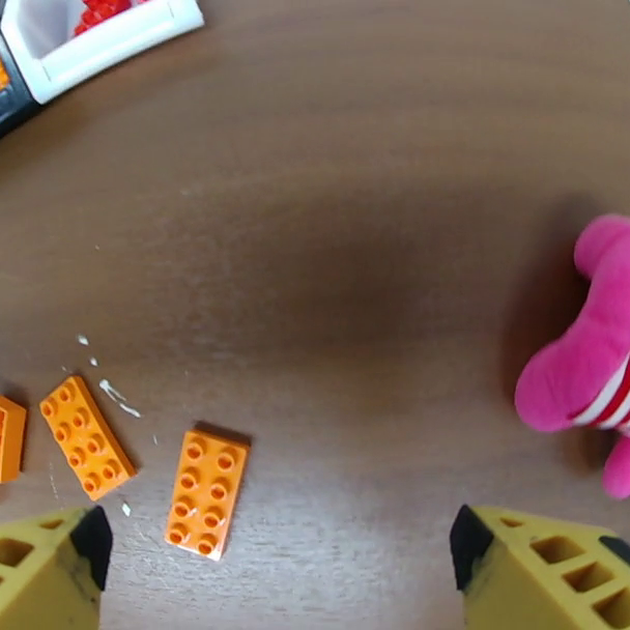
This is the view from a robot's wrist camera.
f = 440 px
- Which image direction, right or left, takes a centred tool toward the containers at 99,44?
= left
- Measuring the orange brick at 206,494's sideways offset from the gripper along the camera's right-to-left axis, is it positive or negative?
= positive
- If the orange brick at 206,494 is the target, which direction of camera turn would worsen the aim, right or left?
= right
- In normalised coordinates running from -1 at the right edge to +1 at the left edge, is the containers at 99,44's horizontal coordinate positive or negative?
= positive
